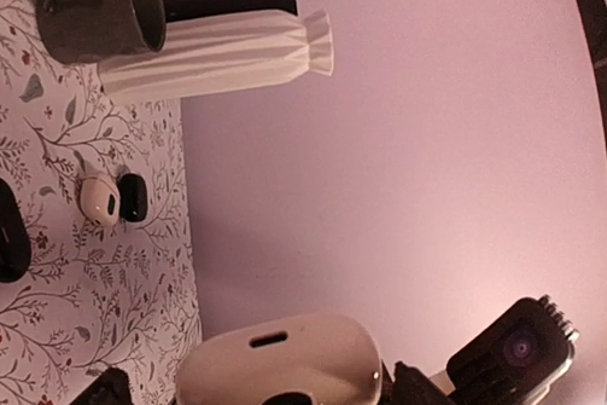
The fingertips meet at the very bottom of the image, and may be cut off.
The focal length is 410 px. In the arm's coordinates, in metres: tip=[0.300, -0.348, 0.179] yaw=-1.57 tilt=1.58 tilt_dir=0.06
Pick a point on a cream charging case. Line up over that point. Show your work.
Cream charging case: at (262, 386)
Where the gripper would land: (261, 390)
Offset right in the image ≈ -0.011 m
Offset up in the image ≈ -0.009 m
Image right, in the arm's axes = (cos(yaw), sin(yaw)) = (cos(-1.57), sin(-1.57)) = (0.001, -1.000)
Image up, in the arm's axes = (-sin(yaw), cos(yaw)) = (1.000, 0.001)
Move = offset right * image right + offset up * image up = -0.011 * (0.001, -1.000) + (-0.009) * (1.000, 0.001) = (-0.009, 0.011) m
Target = tip + move = (0.300, -0.348) + (-0.009, 0.011) = (0.291, -0.337) m
Distance to move = sqrt((-0.009)^2 + 0.011^2) = 0.014 m
Lined up before moving (within 0.02 m)? 0.014 < 0.02, so yes
